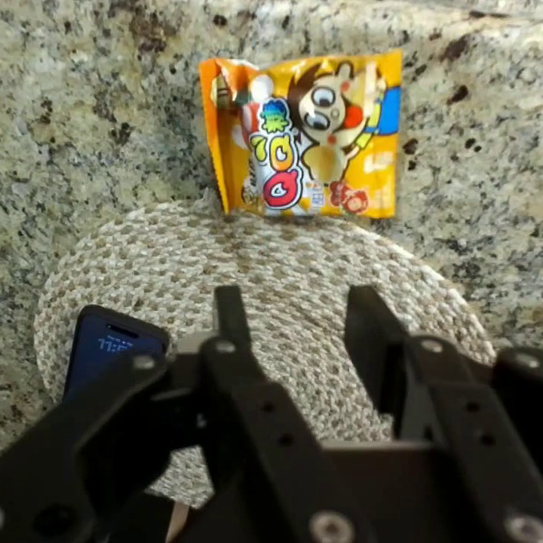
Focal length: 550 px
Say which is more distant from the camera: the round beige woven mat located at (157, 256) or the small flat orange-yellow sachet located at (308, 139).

round beige woven mat

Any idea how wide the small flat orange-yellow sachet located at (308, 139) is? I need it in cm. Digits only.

10.5

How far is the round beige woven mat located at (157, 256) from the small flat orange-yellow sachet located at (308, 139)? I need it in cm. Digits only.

14.6

